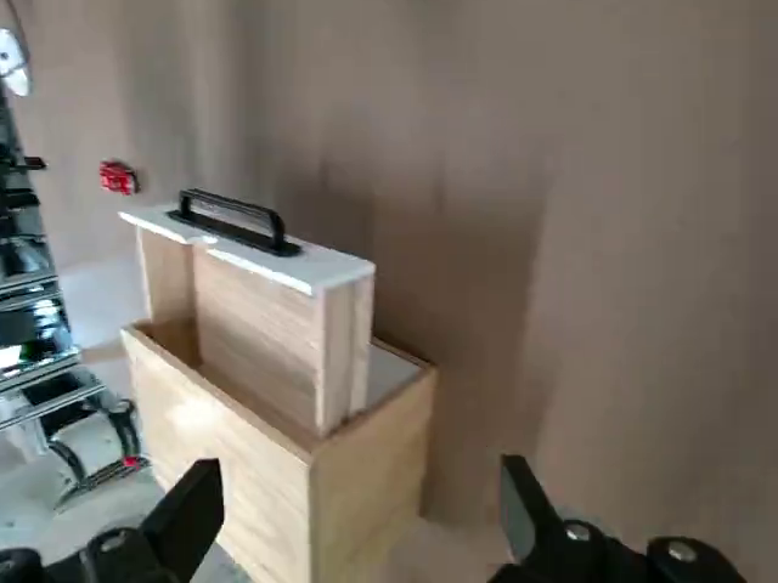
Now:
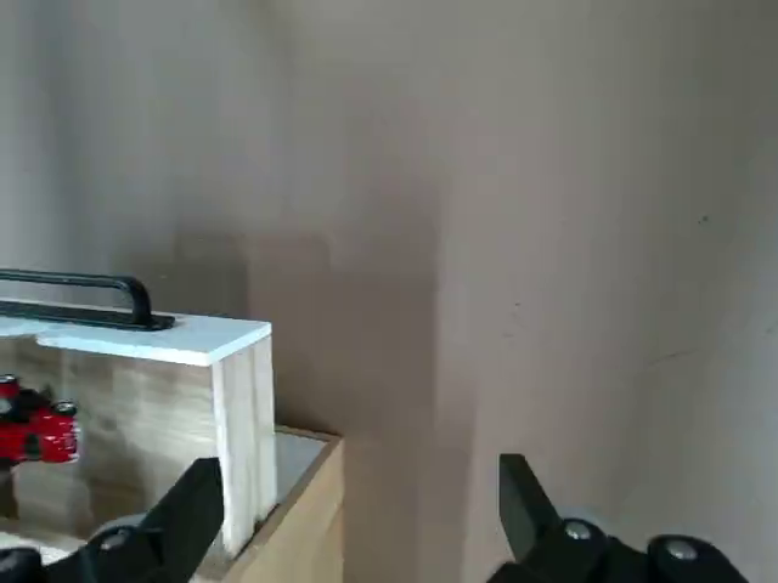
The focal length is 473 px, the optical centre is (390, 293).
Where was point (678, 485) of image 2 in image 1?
[760, 508]
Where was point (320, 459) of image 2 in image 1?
[407, 384]
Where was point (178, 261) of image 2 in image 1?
[323, 190]
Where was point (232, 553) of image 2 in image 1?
[321, 435]
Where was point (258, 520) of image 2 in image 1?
[346, 417]
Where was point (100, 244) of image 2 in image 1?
[268, 166]
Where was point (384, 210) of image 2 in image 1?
[501, 171]
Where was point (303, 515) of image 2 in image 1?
[385, 423]
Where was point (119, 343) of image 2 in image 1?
[256, 264]
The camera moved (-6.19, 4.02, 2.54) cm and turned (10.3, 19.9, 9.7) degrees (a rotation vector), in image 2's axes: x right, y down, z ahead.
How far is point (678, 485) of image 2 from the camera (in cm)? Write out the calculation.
Match in image 1: (760, 508)
Lens distortion: small
Corrected for the turn = (760, 508) rotated by (-10.3, -19.9, -9.7) degrees = (595, 518)
Shift in x = 595 - 678 = -83 px
Pixels from centre = 595 - 390 = 205 px
Depth = (focal length * move right - pixels from centre * move ahead) / shift = (473 * (-6.19) - 205 * 2.54) / (-83) = (-2927.87 - 520.7) / (-83) = -3448.57 / (-83) = 41.5 cm
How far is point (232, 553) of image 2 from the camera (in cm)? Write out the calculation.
Match in image 1: (321, 435)
Lens distortion: small
Corrected for the turn = (321, 435) rotated by (-10.3, -19.9, -9.7) degrees = (163, 586)
Shift in x = 163 - 232 = -69 px
Pixels from centre = 163 - 390 = -227 px
Depth = (focal length * move right - pixels from centre * move ahead) / shift = (473 * (-6.19) - (-227) * 2.54) / (-69) = (-2927.87 - (-576.58)) / (-69) = -2351.29 / (-69) = 34.1 cm
